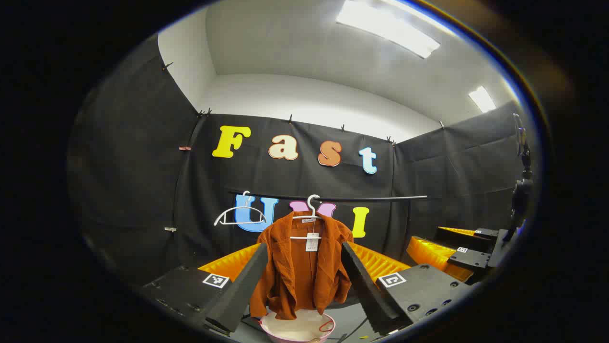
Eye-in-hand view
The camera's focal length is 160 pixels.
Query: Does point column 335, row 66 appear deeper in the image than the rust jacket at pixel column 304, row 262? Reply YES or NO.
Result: YES.
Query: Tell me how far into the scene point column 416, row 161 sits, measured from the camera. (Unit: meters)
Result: Point column 416, row 161 sits about 1.018 m away.
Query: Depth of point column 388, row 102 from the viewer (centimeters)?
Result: Roughly 206.3 cm from the viewpoint.
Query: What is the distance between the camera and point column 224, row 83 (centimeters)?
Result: It's 180.1 cm away.
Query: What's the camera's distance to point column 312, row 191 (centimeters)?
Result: It's roughly 113.8 cm from the lens.
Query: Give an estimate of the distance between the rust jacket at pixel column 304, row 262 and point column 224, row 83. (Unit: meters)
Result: The distance is about 2.703 m.
